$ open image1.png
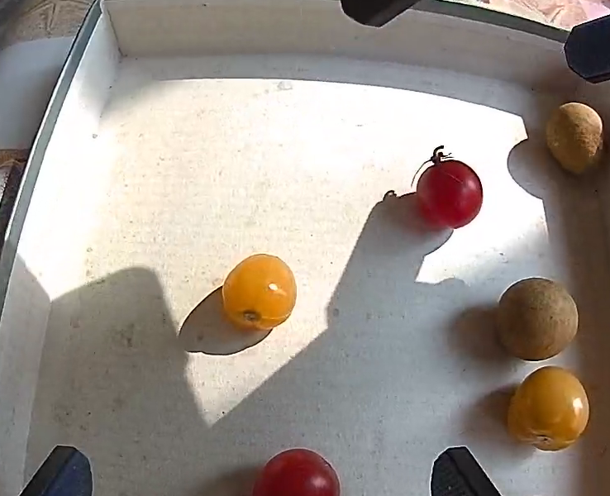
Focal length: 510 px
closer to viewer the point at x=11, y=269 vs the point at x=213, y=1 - The point at x=11, y=269.
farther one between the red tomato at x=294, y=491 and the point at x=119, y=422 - The point at x=119, y=422.
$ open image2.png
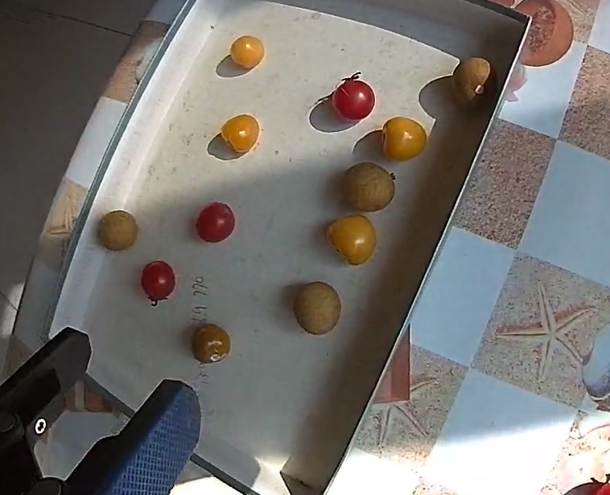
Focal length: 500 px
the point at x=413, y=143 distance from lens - 249 mm.
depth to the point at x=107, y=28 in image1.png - 187 mm.
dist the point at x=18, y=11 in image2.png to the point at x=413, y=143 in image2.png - 1719 mm.
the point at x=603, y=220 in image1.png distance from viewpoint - 180 mm.
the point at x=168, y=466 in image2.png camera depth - 99 mm.
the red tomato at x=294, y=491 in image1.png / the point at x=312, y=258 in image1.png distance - 75 mm.
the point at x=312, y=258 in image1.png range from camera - 167 mm.
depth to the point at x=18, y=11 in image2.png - 1362 mm.
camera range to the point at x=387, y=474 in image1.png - 139 mm.
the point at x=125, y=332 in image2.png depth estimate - 313 mm.
